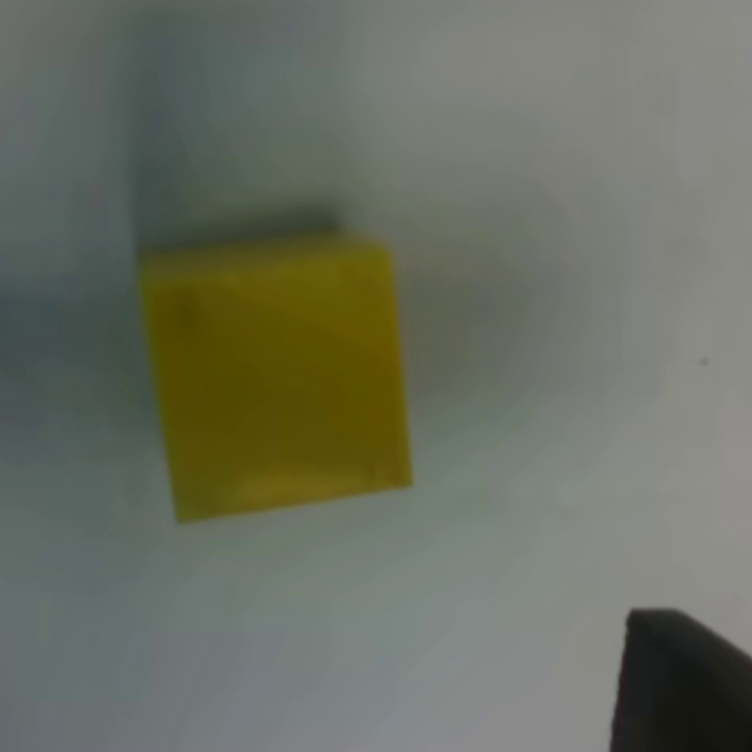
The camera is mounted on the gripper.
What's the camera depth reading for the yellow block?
0.151 m.

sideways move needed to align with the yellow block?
Left: 0.003 m.

